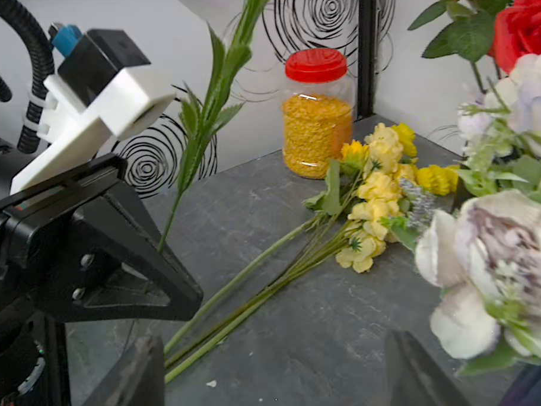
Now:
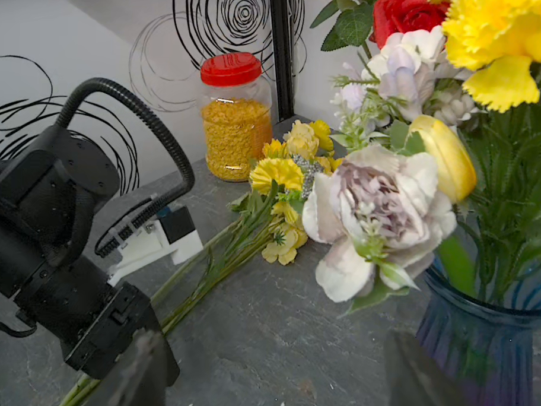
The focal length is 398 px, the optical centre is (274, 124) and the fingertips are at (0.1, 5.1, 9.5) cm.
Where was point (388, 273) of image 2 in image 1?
[523, 340]
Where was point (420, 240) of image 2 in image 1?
out of view
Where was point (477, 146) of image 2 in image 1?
out of view
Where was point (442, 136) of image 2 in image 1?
out of view
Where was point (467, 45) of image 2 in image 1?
out of view
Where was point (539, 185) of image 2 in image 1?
out of view
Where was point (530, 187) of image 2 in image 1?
out of view
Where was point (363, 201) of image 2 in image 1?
[500, 257]
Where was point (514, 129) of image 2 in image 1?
out of view
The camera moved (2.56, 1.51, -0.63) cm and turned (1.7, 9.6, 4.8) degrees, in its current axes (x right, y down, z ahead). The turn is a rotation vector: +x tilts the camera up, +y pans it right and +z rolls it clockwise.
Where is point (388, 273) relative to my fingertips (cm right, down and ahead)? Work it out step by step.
In image 1: (523, 340)
Lens distortion: small
Corrected for the turn = (523, 340) rotated by (-1.7, -9.6, -4.8) degrees = (457, 318)
Shift in x = 457 - 388 = 69 px
Pixels from centre = 457 - 274 = 183 px
Depth = (focal length * move right - pixels from centre * move ahead) / shift = (398 * 2.56 - 183 * (-0.63)) / 69 = (1018.88 - (-115.29)) / 69 = 1134.17 / 69 = 16.4 cm
Right of the camera ~ 4.7 cm
Down from the camera ~ 5.8 cm
Offset = (right, down, depth) - fingertips = (4.7, 5.8, 16.4) - (0.1, 5.1, 9.5) = (4.6, 0.7, 6.9) cm
Would closing now pinch that exact spot? no
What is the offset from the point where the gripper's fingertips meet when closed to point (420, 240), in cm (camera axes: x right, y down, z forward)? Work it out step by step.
In image 1: out of view, so can't triangulate
Depth ~ 16.6 cm
Right of the camera ~ 6.1 cm
Down from the camera ~ 4.5 cm
Offset = (right, down, depth) - fingertips = (6.1, 4.5, 16.6) - (0.1, 5.1, 9.5) = (6.0, -0.6, 7.1) cm
Would closing now pinch that exact spot? no
